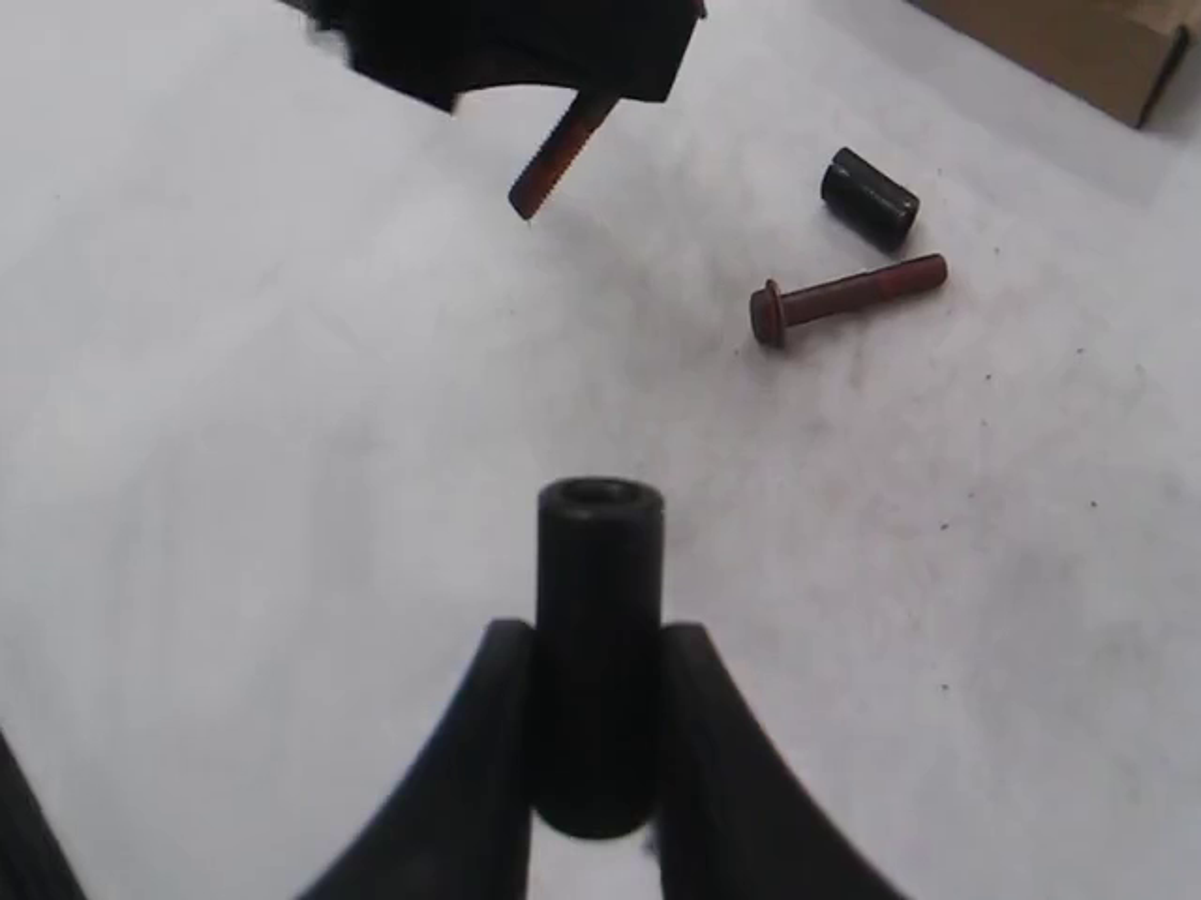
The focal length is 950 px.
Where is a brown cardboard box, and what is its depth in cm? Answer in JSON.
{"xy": [1115, 51], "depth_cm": 33.6}
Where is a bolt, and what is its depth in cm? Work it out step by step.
Location: (777, 310)
Edge pixels: (753, 322), (925, 256)
Span in the image = sqrt((925 - 753)^2 + (322 - 256)^2) = 184 px
Real span: about 6.3 cm
Distance = focal length * real span / span in the image = 950 * 6.3 / 184 = 32.5 cm
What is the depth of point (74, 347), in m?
0.371
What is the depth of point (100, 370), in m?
0.365
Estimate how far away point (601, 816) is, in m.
0.108
